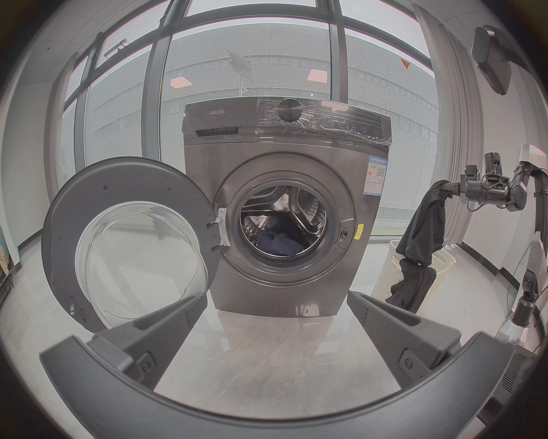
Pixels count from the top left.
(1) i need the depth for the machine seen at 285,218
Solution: 71.8 cm
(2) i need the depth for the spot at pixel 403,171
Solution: 104.9 cm
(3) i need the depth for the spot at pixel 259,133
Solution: 33.3 cm
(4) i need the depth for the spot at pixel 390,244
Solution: 60.3 cm
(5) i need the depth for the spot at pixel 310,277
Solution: 51.0 cm
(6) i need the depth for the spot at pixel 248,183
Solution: 39.7 cm
